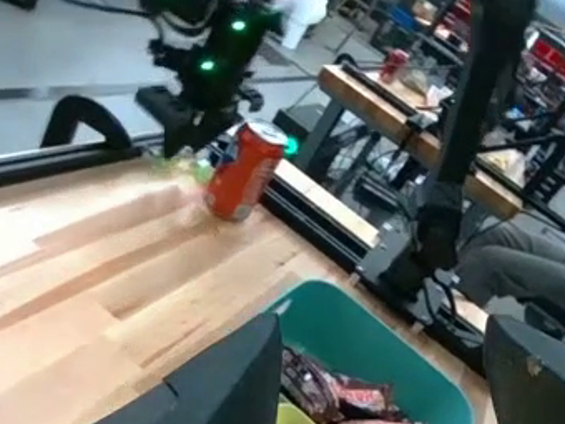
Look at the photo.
How far does point x=105, y=286 lie from the point of view of this shot in mm? No need to be exact. Use a full sentence.
In this image, the depth of point x=105, y=286 is roughly 507 millimetres.
If I'm looking through this camera, how far away is point x=95, y=273 in mm? No need to be exact. Use a full sentence.
The camera's distance to point x=95, y=273 comes out to 515 millimetres.
distance from camera to point x=399, y=183 in mm? No need to be exact. Use a full sentence.
The distance from the camera to point x=399, y=183 is 2956 millimetres.
For the log: distance between point x=341, y=180 and point x=497, y=163 in mm? No need to be exact. Use a full sentence.
Point x=341, y=180 and point x=497, y=163 sit about 1149 millimetres from each other.
Roughly how far is point x=95, y=273 from point x=122, y=238 in the actual scene in mm? No need to be exact. Use a full sentence.
The estimated distance from point x=122, y=238 to point x=95, y=273 is 66 millimetres.
